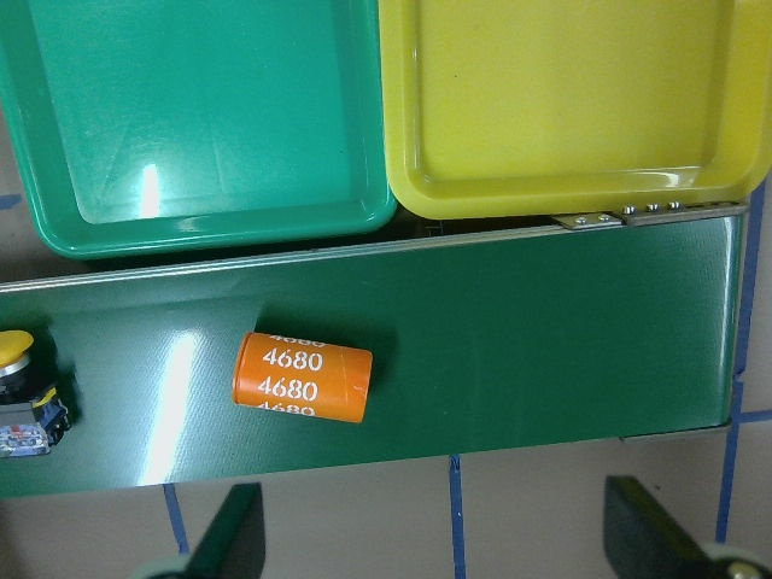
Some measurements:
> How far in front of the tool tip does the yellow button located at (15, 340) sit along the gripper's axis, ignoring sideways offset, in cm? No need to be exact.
19 cm.
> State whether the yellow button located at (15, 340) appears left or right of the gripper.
Left.
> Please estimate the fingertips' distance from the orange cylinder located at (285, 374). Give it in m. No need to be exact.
0.19 m.
